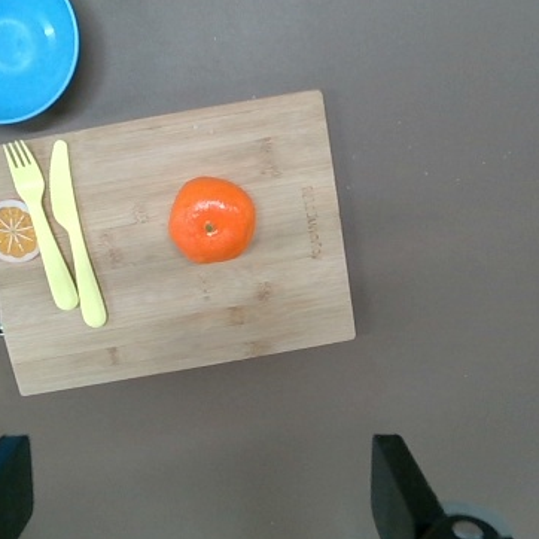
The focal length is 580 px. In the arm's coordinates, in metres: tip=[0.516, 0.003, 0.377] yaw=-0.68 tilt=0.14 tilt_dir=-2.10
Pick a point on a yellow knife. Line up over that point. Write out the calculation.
Yellow knife: pixel (61, 182)
Where the gripper would land: (218, 219)
Error right in the image: about -0.138 m
Error up in the image: about 0.026 m
Image right, in the arm's axes = (cos(yaw), sin(yaw)) = (cos(-0.68), sin(-0.68)) = (0.778, -0.629)
Image up, in the arm's axes = (-sin(yaw), cos(yaw)) = (0.629, 0.778)
Move = error right * image right + error up * image up = -0.138 * (0.778, -0.629) + 0.026 * (0.629, 0.778) = (-0.091, 0.107) m
Goal = tip + move = (0.516, 0.003) + (-0.091, 0.107) = (0.425, 0.110) m
Distance to move = sqrt((-0.091)^2 + 0.107^2) = 0.140 m
Lined up before the move (within 0.02 m)? 0.140 >= 0.02, so no
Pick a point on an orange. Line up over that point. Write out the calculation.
Orange: pixel (213, 212)
Where the gripper would land: (218, 219)
Error right in the image: about -0.003 m
Error up in the image: about 0.005 m
Image right, in the arm's axes = (cos(yaw), sin(yaw)) = (cos(-0.68), sin(-0.68)) = (0.778, -0.629)
Image up, in the arm's axes = (-sin(yaw), cos(yaw)) = (0.629, 0.778)
Move = error right * image right + error up * image up = -0.003 * (0.778, -0.629) + 0.005 * (0.629, 0.778) = (0.001, 0.006) m
Goal = tip + move = (0.516, 0.003) + (0.001, 0.006) = (0.517, 0.009) m
Distance to move = sqrt(0.001^2 + 0.006^2) = 0.006 m
Lined up before the move (within 0.02 m)? 0.006 < 0.02, so yes
